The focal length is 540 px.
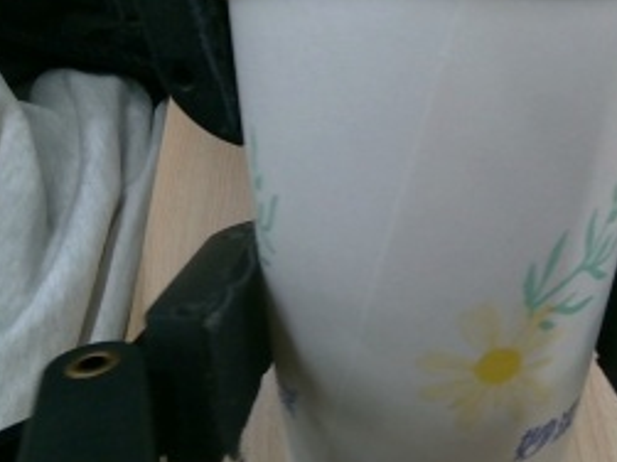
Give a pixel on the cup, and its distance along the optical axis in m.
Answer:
(443,229), 0.060 m

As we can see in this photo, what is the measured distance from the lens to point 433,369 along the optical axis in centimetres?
6.8

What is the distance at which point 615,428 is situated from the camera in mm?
137

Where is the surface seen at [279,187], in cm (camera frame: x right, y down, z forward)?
(-0.4, -0.6, 7.1)

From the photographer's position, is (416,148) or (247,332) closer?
(416,148)

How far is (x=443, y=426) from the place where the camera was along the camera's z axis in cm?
7.3

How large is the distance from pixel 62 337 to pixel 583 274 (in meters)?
0.167

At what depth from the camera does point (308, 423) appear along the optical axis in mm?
86

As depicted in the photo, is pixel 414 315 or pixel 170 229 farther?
pixel 170 229

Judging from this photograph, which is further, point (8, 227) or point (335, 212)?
point (8, 227)

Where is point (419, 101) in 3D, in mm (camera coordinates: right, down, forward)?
(12, -13, 54)

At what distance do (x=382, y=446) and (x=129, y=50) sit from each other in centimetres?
25.9

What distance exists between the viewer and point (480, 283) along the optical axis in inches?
2.43

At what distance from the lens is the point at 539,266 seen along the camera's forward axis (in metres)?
0.061

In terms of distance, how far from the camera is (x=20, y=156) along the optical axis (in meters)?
0.219

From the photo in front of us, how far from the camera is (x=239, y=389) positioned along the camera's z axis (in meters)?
0.077

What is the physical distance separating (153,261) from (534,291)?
0.569 feet
